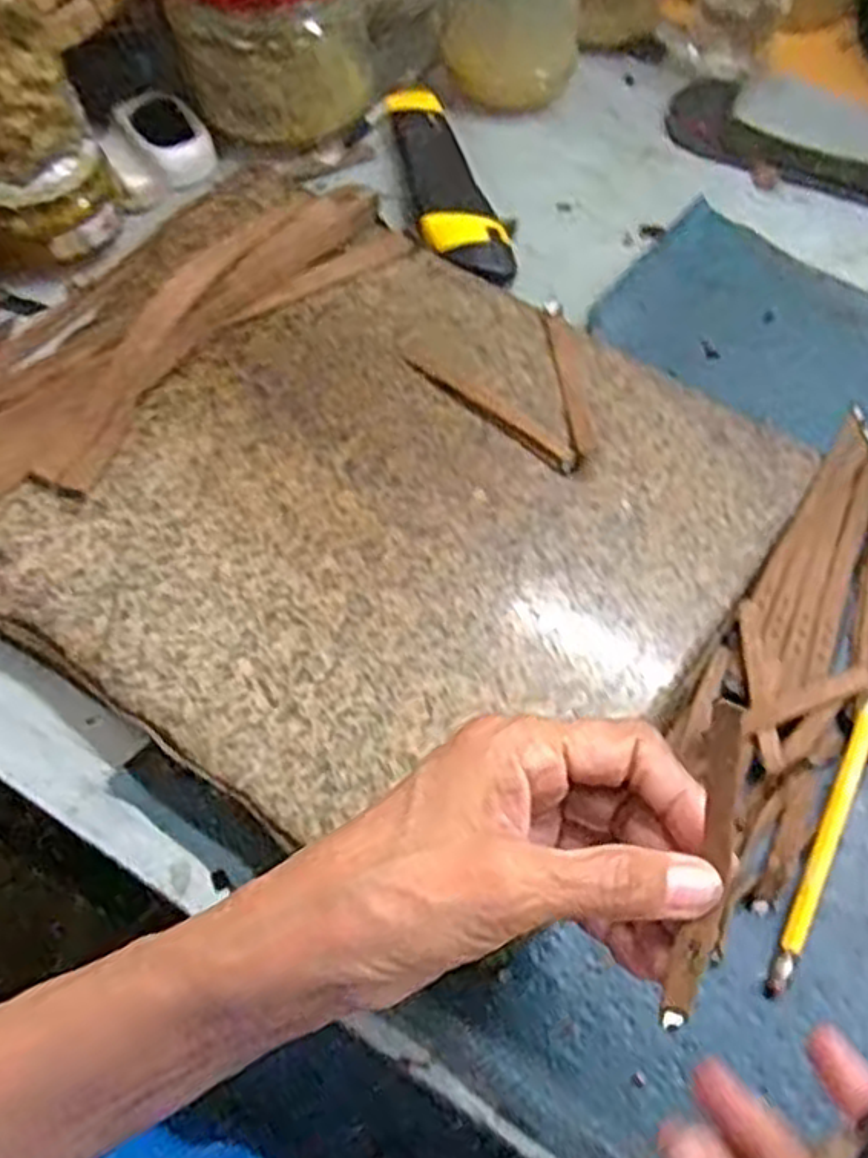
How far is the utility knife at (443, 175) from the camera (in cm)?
52.0
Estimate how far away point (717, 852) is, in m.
0.263
